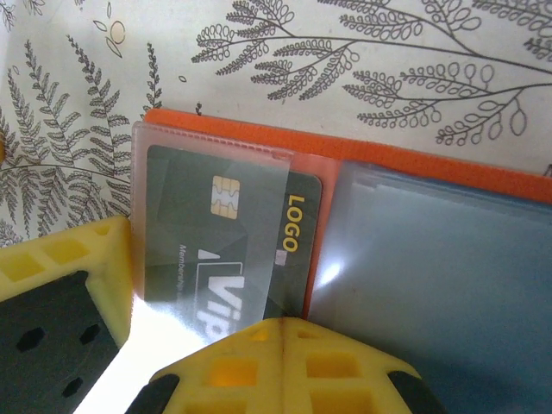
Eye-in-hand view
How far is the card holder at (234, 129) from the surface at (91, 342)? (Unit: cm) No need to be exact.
7
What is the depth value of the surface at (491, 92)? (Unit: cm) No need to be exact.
7
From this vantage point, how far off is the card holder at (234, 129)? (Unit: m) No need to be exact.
0.09
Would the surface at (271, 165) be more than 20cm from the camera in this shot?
no
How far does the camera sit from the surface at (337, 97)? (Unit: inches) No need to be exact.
3
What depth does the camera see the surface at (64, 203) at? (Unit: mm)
145
